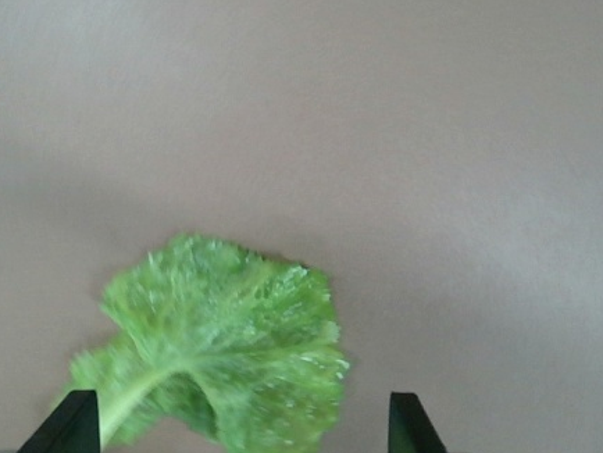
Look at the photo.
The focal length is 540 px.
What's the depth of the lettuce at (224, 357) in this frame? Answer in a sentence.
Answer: In camera coordinates, the lettuce at (224, 357) has a depth of 27.0 cm.
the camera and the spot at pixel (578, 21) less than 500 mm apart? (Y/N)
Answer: Y.
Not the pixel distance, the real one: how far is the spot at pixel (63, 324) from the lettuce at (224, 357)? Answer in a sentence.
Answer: A string stretched from the spot at pixel (63, 324) to the lettuce at (224, 357) would measure 8.8 cm.
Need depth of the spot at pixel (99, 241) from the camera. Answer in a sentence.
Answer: The spot at pixel (99, 241) appears at a camera distance of 27.2 cm.
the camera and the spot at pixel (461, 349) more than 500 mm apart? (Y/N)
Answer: N.
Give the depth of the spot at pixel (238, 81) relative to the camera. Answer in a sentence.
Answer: In this image, the depth of the spot at pixel (238, 81) is roughly 26.8 cm.
